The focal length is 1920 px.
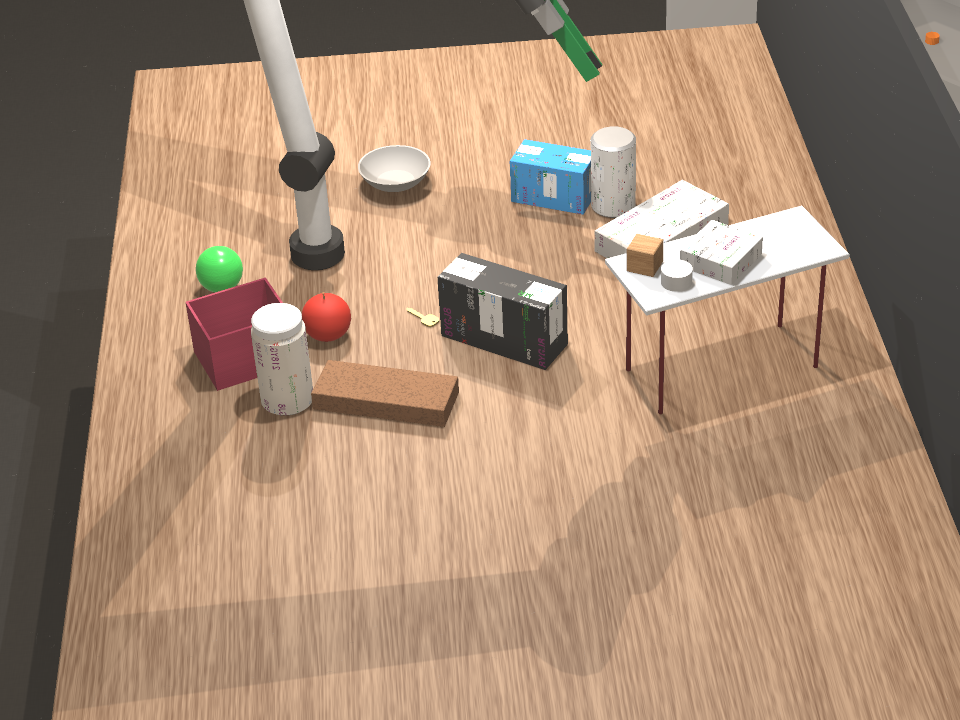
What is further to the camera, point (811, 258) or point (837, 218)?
point (837, 218)

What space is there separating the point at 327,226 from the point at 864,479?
2.821 feet

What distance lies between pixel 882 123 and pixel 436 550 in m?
0.807

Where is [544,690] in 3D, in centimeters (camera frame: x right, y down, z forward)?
(7.1, 36.6, 212.2)

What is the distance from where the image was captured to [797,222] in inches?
97.98

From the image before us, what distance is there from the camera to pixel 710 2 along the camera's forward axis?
367.7 cm

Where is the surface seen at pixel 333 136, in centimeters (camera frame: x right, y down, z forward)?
(-23.3, -35.6, 305.0)

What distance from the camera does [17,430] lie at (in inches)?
136.34

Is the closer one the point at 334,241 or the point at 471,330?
the point at 471,330

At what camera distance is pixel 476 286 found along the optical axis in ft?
8.355

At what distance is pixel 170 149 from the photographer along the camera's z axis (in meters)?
3.041

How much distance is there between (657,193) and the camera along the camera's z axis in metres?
2.883

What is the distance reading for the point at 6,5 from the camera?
187.07 inches

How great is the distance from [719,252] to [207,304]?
2.287 feet

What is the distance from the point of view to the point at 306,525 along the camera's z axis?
2347 millimetres

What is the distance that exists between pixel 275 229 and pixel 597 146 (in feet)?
1.622
